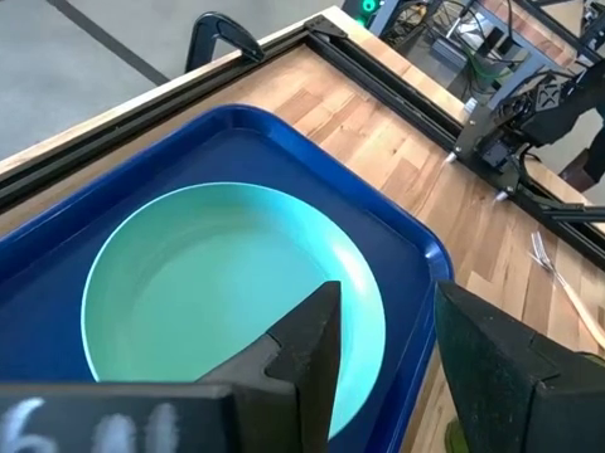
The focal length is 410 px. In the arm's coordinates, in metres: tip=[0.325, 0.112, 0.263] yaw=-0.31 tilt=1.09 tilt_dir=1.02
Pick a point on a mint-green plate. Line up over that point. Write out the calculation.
Mint-green plate: pixel (214, 259)
Going straight down, the gripper lands: below the picture
Offset right in the picture ~ -0.041 m
Offset up in the picture ~ 0.170 m
Picture right, in the arm's axes = (cos(yaw), sin(yaw)) = (cos(-0.31), sin(-0.31)) = (0.952, -0.305)
Picture up, in the arm's axes = (-sin(yaw), cos(yaw)) = (0.305, 0.952)
Move = offset right * picture right + offset up * picture up = -0.041 * (0.952, -0.305) + 0.170 * (0.305, 0.952) = (0.013, 0.174) m
New position = tip + move = (0.325, 0.112) + (0.013, 0.174) = (0.338, 0.286) m
Distance to move = sqrt(0.013**2 + 0.174**2) = 0.174 m
Lined up already (within 0.02 m)? 0.174 >= 0.02, so no
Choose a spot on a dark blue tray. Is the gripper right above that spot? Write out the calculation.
Dark blue tray: pixel (18, 283)
Going straight down, the gripper lands: below the picture
Offset right in the picture ~ -0.176 m
Offset up in the picture ~ 0.111 m
Picture right, in the arm's axes = (cos(yaw), sin(yaw)) = (cos(-0.31), sin(-0.31)) = (0.952, -0.305)
Picture up, in the arm's axes = (-sin(yaw), cos(yaw)) = (0.305, 0.952)
Move = offset right * picture right + offset up * picture up = -0.176 * (0.952, -0.305) + 0.111 * (0.305, 0.952) = (-0.134, 0.159) m
New position = tip + move = (0.325, 0.112) + (-0.134, 0.159) = (0.191, 0.271) m
Distance to move = sqrt((-0.134)**2 + 0.159**2) = 0.208 m
Lined up (within 0.02 m)? 0.208 >= 0.02, so no
